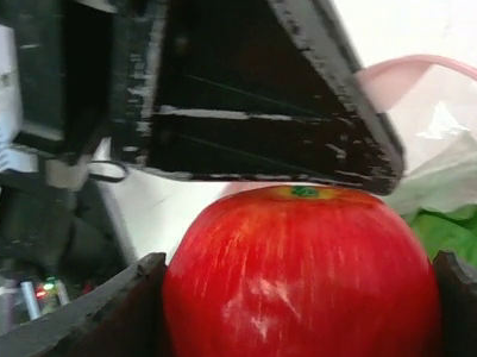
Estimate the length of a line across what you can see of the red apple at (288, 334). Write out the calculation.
Actual size ≈ 6.5 cm
Opposite edges: (162, 334), (440, 334)
Size in pixels = 440 - 162 = 278 px
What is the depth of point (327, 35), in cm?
12.3
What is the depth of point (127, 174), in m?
0.554
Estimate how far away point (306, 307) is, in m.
0.103
